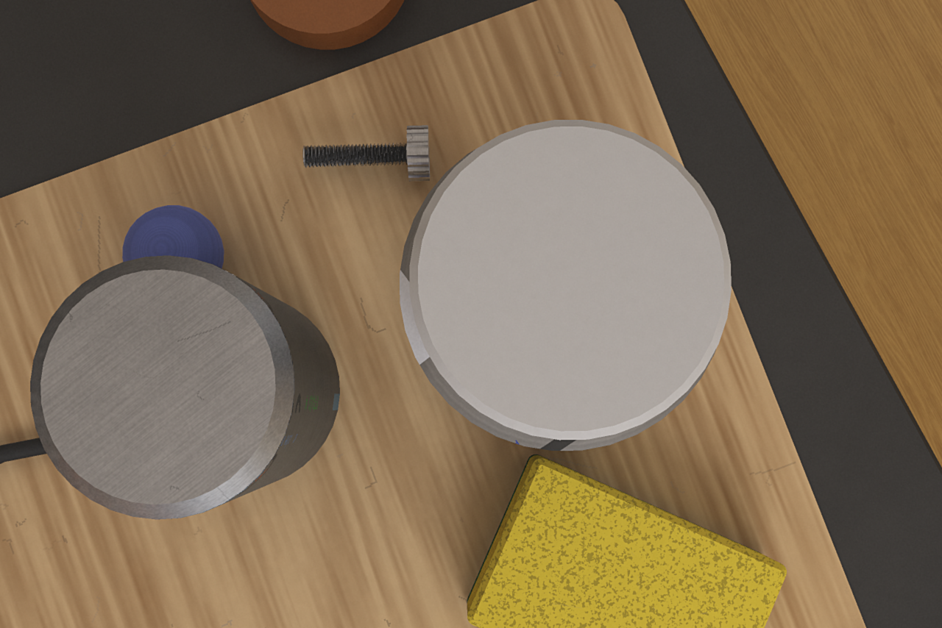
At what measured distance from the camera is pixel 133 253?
0.395m

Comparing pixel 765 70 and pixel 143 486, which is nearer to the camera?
pixel 143 486

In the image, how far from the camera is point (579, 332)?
271 mm

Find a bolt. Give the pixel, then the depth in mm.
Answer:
(377, 154), 415 mm

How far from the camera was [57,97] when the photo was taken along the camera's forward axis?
43.0cm

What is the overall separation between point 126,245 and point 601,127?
18.9 centimetres

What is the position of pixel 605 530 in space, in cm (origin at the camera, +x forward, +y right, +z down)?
(38.7, 4.3, 6.9)

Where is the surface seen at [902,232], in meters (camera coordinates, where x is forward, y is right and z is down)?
(1.333, 0.473, -0.089)

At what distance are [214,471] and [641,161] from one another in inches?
5.02

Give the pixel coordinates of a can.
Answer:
[179, 387]

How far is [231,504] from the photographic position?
0.419 meters

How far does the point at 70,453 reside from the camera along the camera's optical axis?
0.299 m

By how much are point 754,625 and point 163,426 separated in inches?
7.86

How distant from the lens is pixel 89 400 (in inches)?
11.80

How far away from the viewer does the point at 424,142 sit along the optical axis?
0.409 meters

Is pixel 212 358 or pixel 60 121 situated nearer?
pixel 212 358

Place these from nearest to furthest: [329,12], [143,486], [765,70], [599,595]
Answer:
[143,486], [599,595], [329,12], [765,70]

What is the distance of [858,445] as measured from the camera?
423 mm

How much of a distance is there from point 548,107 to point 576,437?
0.617 feet
